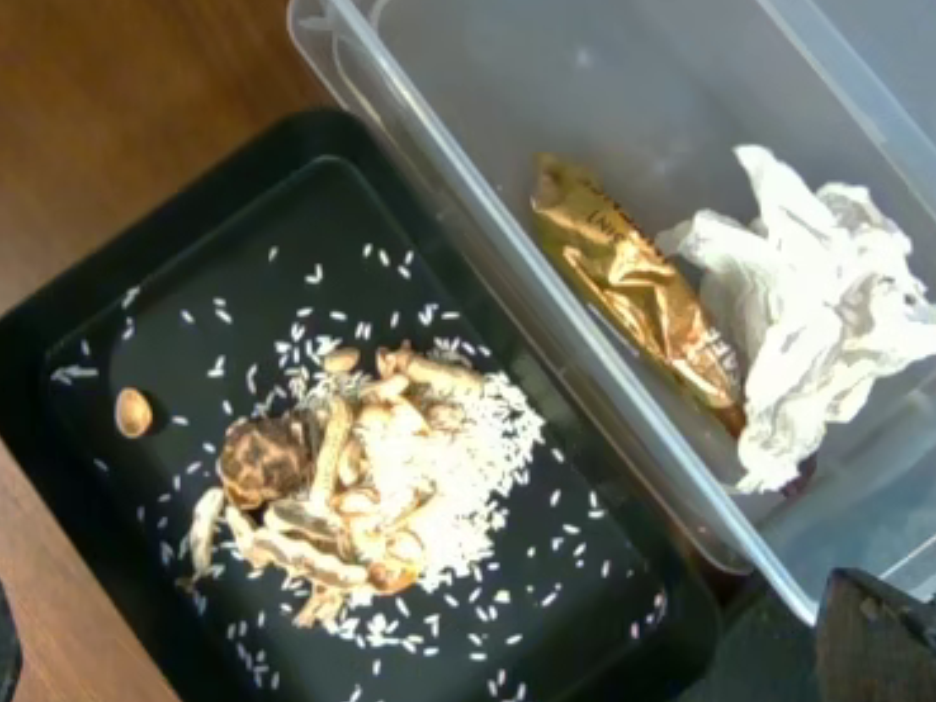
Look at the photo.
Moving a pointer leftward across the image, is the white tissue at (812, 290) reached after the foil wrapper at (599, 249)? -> no
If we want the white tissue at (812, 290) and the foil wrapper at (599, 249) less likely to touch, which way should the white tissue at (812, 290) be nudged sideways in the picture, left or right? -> right
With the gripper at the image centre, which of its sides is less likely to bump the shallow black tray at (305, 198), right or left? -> right
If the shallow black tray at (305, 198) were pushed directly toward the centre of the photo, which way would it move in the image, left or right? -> right
